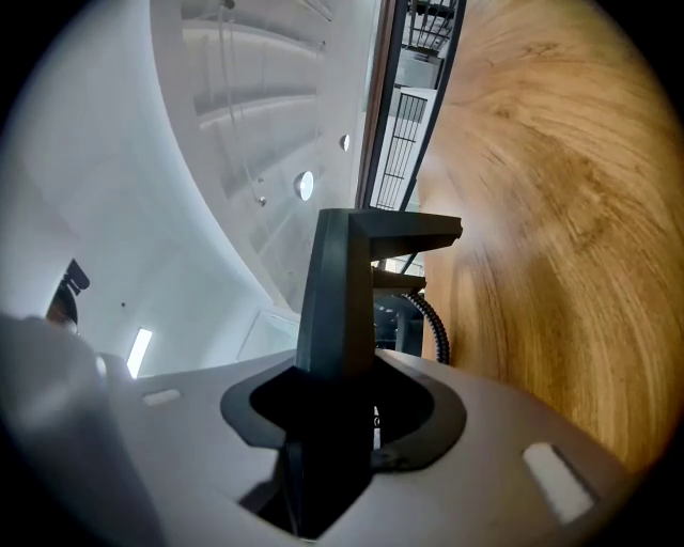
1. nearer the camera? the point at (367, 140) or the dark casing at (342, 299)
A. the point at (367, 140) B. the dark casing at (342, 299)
B
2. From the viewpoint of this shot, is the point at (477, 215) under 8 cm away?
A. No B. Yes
A
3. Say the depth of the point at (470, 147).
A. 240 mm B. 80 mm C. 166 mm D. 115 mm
C
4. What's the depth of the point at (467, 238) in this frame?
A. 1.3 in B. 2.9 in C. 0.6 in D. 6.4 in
D
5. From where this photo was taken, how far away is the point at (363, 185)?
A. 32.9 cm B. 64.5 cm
B
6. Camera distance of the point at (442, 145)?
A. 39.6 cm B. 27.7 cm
B
